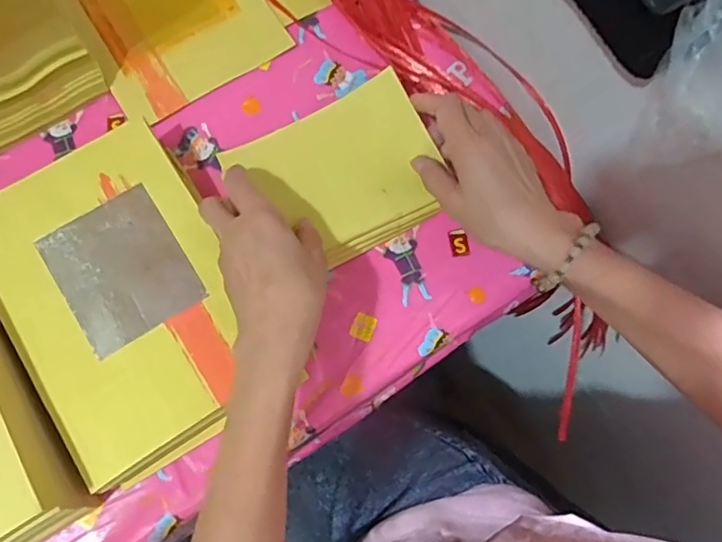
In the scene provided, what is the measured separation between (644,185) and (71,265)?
42.9 cm

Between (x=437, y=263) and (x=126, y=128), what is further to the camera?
(x=437, y=263)

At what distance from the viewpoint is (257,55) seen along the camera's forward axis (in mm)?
506

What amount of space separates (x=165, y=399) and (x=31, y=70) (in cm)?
28.2

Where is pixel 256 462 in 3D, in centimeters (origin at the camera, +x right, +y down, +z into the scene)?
(-5.7, 10.5, 30.7)

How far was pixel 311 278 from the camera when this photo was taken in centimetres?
35.8

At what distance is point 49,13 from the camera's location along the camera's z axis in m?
0.396

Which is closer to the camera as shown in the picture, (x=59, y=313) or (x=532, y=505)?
(x=59, y=313)

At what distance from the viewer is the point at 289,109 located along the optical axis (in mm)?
502

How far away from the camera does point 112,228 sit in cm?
41.5

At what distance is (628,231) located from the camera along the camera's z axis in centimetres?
47.9

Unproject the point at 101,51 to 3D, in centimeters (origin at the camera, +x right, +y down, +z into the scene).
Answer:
(-23.2, -19.7, 49.4)

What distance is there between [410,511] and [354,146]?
1.061ft

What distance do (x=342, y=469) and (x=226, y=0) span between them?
465 millimetres

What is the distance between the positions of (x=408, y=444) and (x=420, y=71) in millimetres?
359

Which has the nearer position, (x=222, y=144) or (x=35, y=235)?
(x=35, y=235)

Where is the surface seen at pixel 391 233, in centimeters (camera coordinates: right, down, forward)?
(2.4, -3.0, 45.7)

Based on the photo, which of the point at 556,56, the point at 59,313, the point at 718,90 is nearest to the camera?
the point at 718,90

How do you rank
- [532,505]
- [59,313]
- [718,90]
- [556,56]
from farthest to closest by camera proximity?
[532,505] → [556,56] → [59,313] → [718,90]

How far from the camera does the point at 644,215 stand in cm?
45.6

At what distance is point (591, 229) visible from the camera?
0.395 meters

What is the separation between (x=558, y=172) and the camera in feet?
1.696

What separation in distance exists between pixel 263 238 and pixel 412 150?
0.168 metres
